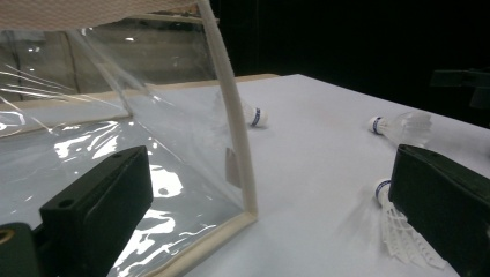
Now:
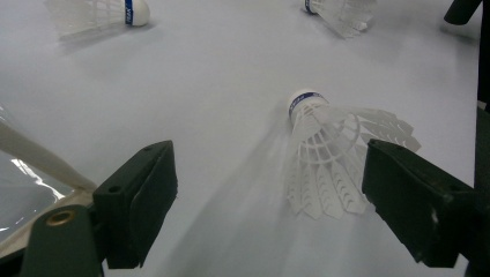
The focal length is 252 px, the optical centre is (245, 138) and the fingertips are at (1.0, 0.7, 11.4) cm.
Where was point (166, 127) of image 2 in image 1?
[289, 189]
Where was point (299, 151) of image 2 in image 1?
[387, 219]
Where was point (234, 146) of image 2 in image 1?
[337, 208]
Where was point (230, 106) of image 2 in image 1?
[329, 184]
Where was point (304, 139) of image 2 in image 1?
[389, 212]
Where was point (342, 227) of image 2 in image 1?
[428, 274]
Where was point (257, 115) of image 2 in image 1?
[349, 192]
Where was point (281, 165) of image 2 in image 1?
[373, 226]
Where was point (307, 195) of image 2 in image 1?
[397, 247]
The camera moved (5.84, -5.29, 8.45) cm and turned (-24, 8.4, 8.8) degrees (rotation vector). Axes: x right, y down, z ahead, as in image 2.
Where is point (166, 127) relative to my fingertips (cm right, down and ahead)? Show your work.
Same point in image 1: (289, 189)
Lens distortion: small
Corrected for the turn = (289, 189) rotated by (24, -8.4, -8.8) degrees = (250, 78)
Disparity in x = 250 − 166 = 84 px
Pixels from centre = 250 − 245 = 5 px
Depth = (focal length × move right − pixels from centre × move ahead) ÷ disparity = (252 × 5.84 − 5 × 8.45) ÷ 84 = (1471.68 − 42.25) ÷ 84 = 1429.43 ÷ 84 = 17.0 cm
Right of the camera = (x − centre x) × depth ÷ focal length = (166 − 245) × 17.0 ÷ 252 = -5.3 cm
Down from the camera = (y − centre y) × depth ÷ focal length = (127 − 138) × 17.0 ÷ 252 = -0.7 cm
From the fingertips = (right, down, depth) − fingertips = (-5.3, -0.7, 17.0) − (1.0, 0.7, 11.4) = (-6.3, -1.4, 5.6) cm
Between the fingers? no
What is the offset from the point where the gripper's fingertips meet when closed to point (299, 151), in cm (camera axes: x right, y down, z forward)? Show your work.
Same point in image 1: (387, 219)
Lens distortion: small
Corrected for the turn = (387, 219) rotated by (24, -8.4, -8.8) degrees = (340, 91)
Disparity in y = 91 − 151 = -60 px
Pixels from centre = 91 − 138 = -47 px
Depth = (focal length × move down − pixels from centre × move ahead) ÷ disparity = (252 × (-5.29) − (-47) × 8.45) ÷ (-60) = (-1333.08 − (-397.15)) ÷ (-60) = -935.93 ÷ (-60) = 15.6 cm
Right of the camera = (x − centre x) × depth ÷ focal length = (299 − 245) × 15.6 ÷ 252 = 3.3 cm
Down from the camera = (y − centre y) × depth ÷ focal length = (151 − 138) × 15.6 ÷ 252 = 0.8 cm
From the fingertips = (right, down, depth) − fingertips = (3.3, 0.8, 15.6) − (1.0, 0.7, 11.4) = (2.3, 0.1, 4.2) cm
Between the fingers? no
